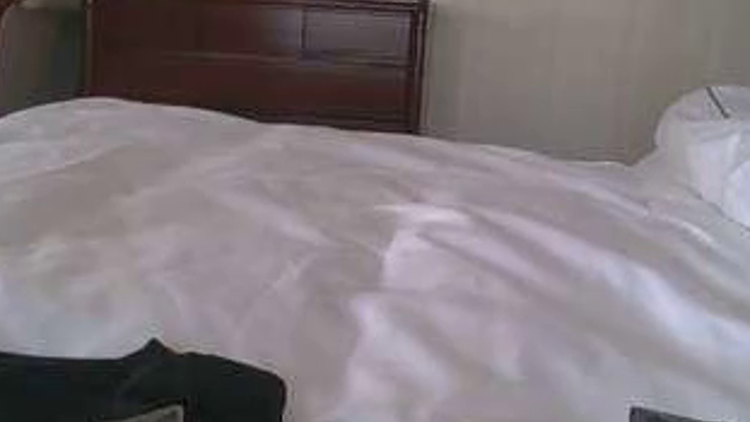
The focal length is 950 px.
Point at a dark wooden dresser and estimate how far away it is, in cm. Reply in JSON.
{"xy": [268, 51], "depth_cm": 311.9}
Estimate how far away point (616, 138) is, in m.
3.500
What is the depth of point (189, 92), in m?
3.175
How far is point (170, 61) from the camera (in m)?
3.164
